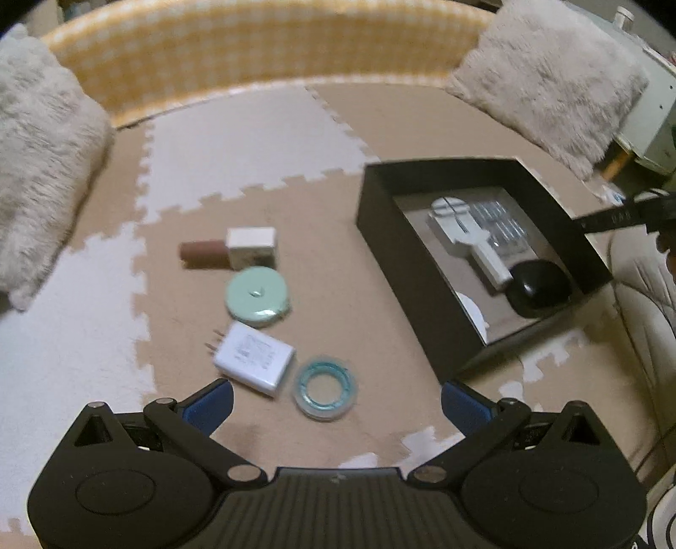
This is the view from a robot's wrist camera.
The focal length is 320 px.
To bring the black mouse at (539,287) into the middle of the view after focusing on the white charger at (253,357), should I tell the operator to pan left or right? right
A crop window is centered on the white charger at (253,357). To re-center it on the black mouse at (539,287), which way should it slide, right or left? right
